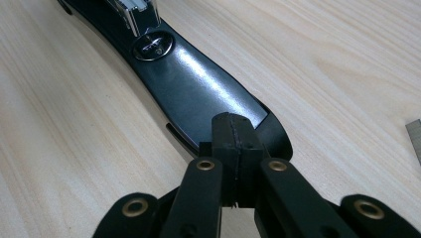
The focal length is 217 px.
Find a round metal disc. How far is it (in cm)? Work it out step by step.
Position in the image: (153, 46)
Endpoints: (132, 51), (173, 41)
Span in pixels = √((173 − 132)² + (51 − 41)²) = 42 px
Actual span ≈ 2.6 cm
Depth = focal length × actual span / span in pixels = 217 × 2.6 / 42 = 13.4 cm
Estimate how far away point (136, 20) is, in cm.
13.0
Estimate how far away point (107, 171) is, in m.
0.122
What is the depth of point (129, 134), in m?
0.131
